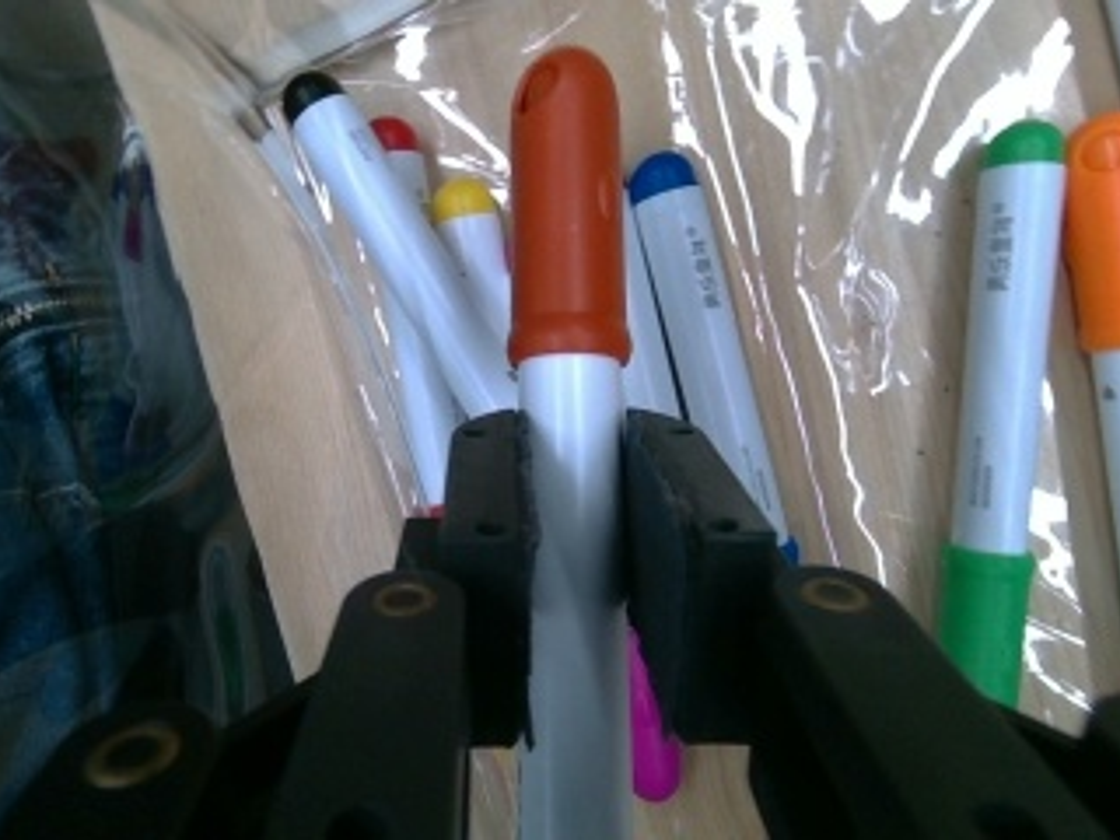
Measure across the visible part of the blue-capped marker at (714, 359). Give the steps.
Actual size: about 1.3 cm
Edge pixels: (678, 369), (739, 353)
Size in pixels = sqrt((739 - 678)^2 + (369 - 353)^2) = 63 px
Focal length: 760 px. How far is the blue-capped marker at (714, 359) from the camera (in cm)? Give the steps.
Depth = focal length * actual size / size in pixels = 760 * 1.3 / 63 = 15.7 cm
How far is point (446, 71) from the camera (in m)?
0.182
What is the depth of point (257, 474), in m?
0.198
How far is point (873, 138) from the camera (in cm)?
16.9
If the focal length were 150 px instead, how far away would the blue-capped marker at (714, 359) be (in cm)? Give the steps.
Depth = focal length * actual size / size in pixels = 150 * 1.3 / 63 = 3.1 cm
